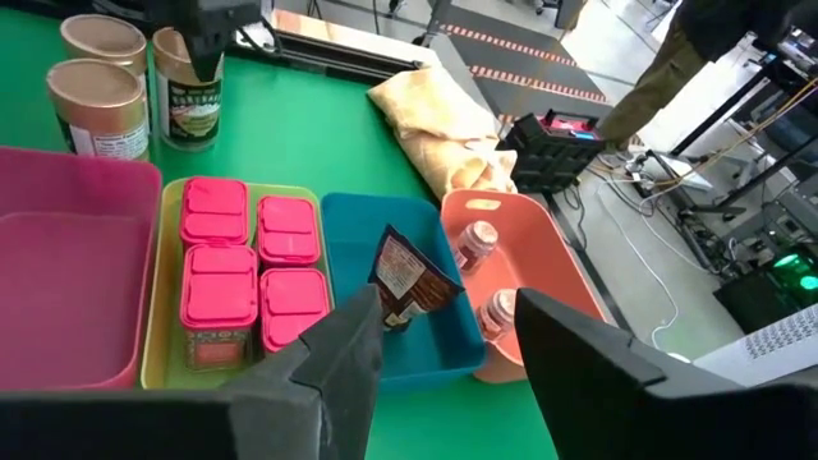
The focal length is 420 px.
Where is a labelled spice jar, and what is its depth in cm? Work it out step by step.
Pixel: (476, 244)
Opposite edges: (461, 232), (486, 257)
Apparent size = √((486 − 461)² + (257 − 232)²) = 35 px
Actual size ≈ 4.0 cm
Depth = focal length × actual size ÷ apparent size = 420 × 4.0 ÷ 35 = 48.0 cm
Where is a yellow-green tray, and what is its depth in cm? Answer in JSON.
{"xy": [166, 372], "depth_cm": 30.7}
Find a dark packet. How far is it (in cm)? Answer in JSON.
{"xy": [416, 288], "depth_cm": 36.2}
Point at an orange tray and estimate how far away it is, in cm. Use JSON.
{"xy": [529, 262], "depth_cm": 50.6}
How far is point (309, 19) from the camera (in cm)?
72.2
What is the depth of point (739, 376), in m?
1.54
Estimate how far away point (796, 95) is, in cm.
213.6
